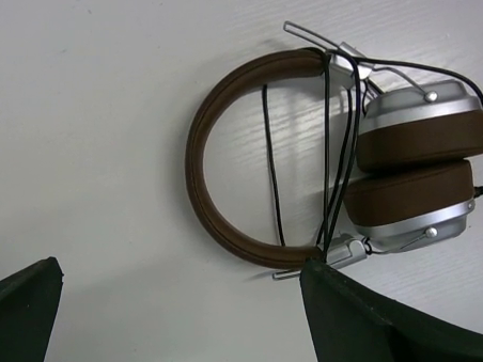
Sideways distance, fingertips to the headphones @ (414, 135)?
right 0.131 m

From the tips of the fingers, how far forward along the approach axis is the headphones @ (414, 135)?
0.107 m

